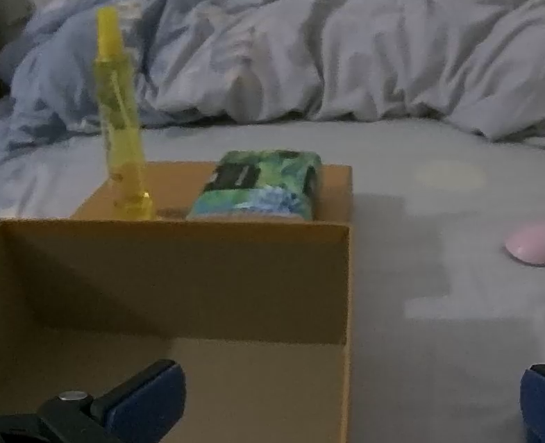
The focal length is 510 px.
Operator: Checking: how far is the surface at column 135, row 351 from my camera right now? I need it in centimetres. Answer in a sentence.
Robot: The depth at the surface at column 135, row 351 is 41.5 centimetres.
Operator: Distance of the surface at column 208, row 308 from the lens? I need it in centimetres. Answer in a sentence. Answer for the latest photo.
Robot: In camera coordinates, the surface at column 208, row 308 has a depth of 40.1 centimetres.
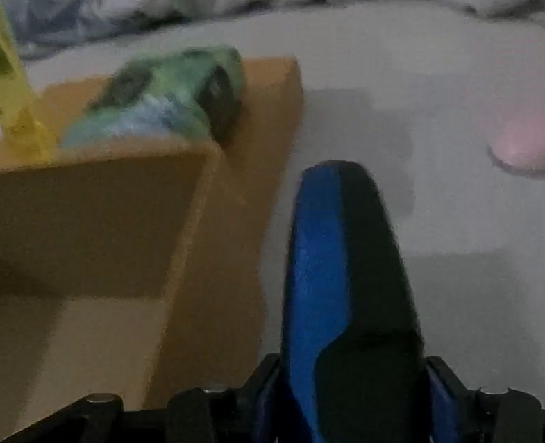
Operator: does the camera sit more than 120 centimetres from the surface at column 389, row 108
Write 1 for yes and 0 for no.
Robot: 0
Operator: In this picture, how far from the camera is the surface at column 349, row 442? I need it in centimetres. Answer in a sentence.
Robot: Looking through the camera, the surface at column 349, row 442 is about 10.3 centimetres away.
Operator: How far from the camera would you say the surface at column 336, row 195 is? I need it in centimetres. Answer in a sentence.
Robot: The depth of the surface at column 336, row 195 is 15.6 centimetres.
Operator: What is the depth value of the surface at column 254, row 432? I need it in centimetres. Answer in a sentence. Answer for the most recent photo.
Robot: The estimated depth of the surface at column 254, row 432 from the camera is 9.8 centimetres.
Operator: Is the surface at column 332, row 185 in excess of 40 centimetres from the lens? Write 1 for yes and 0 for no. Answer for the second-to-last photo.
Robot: 1
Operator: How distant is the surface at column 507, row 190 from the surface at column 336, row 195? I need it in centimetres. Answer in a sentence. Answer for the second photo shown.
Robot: The distance from the surface at column 336, row 195 to the surface at column 507, row 190 is 25.3 centimetres.
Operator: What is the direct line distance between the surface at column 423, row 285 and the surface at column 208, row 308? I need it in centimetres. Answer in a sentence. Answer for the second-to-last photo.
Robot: The surface at column 423, row 285 and the surface at column 208, row 308 are 20.3 centimetres apart.
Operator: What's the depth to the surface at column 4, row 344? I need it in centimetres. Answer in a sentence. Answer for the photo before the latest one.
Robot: The distance from the camera to the surface at column 4, row 344 is 39.0 centimetres.
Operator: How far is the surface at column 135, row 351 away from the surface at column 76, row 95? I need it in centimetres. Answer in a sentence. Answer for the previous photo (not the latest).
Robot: A string stretched from the surface at column 135, row 351 to the surface at column 76, row 95 would measure 64.9 centimetres.
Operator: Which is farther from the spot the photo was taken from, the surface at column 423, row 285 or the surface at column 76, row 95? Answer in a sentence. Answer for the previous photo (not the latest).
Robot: Ranking the surface at column 423, row 285 and the surface at column 76, row 95 by depth, the farther comes out as the surface at column 76, row 95.
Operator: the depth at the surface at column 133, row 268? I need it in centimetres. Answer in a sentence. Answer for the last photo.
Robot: The z-distance from the camera to the surface at column 133, row 268 is 31.0 centimetres.
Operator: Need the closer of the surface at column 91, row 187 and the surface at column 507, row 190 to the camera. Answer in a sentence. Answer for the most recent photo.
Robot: Of the surface at column 91, row 187 and the surface at column 507, row 190, the lower depth value goes to the surface at column 91, row 187.
